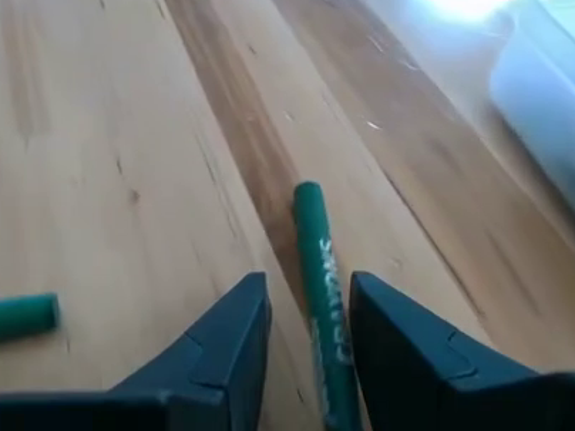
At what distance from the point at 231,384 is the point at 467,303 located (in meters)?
0.083

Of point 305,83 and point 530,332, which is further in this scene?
point 305,83

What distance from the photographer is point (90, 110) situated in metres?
0.131

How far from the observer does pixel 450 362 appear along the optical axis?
65mm

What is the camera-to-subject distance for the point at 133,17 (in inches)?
6.23

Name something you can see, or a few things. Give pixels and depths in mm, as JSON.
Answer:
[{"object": "dark green pen", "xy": [316, 290], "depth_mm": 109}]

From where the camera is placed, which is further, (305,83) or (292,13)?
(292,13)

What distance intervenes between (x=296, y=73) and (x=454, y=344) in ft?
0.380

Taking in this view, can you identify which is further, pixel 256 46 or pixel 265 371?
pixel 256 46

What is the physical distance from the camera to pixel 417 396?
0.225ft

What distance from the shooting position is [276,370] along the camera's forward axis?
0.103 m

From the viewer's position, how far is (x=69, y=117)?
5.05 inches

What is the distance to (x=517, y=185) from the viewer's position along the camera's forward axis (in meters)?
0.155

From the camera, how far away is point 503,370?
6.3 centimetres

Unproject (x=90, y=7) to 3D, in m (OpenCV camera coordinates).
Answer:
(-0.069, -0.072, 0.156)

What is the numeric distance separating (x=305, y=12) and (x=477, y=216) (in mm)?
103

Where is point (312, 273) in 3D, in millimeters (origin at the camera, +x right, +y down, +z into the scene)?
(6, 14, 112)

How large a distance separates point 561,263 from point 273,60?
0.111 m
